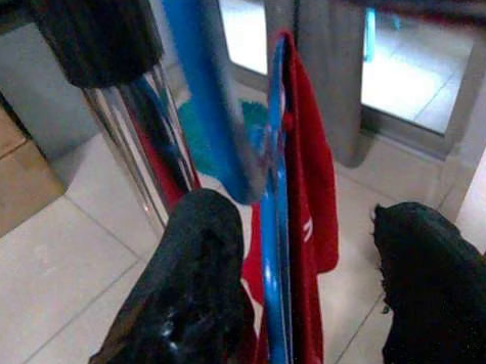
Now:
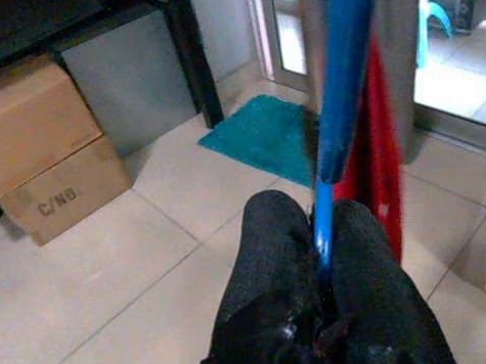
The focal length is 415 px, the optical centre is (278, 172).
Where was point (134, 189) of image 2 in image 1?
[67, 196]
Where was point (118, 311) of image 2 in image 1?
[49, 336]
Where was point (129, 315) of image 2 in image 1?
[61, 340]
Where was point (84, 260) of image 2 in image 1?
[11, 278]
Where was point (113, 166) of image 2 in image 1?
[41, 173]
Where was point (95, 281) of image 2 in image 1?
[24, 303]
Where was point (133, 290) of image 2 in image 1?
[66, 312]
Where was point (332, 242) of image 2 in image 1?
on the gripper
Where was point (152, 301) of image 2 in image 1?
[87, 323]
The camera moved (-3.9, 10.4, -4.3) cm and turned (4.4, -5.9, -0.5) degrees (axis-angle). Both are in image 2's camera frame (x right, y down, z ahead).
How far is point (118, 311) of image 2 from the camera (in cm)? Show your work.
Same point in image 1: (49, 336)
Lens distortion: small
Corrected for the turn = (49, 336) rotated by (-4.4, 5.9, 0.5) degrees = (94, 363)
Disparity in y = 363 - 311 = 52 px
Pixels from centre = 363 - 172 = 191 px
Depth = (focal length · move down - pixels from centre · move ahead) / disparity = (415 · 10.4 - 191 · (-4.3)) / 52 = (4316 - (-821.3)) / 52 = 5137.3 / 52 = 98.8 cm
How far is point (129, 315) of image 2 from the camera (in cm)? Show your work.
Same point in image 1: (61, 340)
Lens distortion: small
Corrected for the turn = (61, 340) rotated by (-4.4, 5.9, 0.5) degrees = (105, 368)
Disparity in y = 368 - 315 = 53 px
Pixels from centre = 368 - 172 = 196 px
Depth = (focal length · move down - pixels from centre · move ahead) / disparity = (415 · 10.4 - 196 · (-4.3)) / 53 = (4316 - (-842.8)) / 53 = 5158.8 / 53 = 97.3 cm
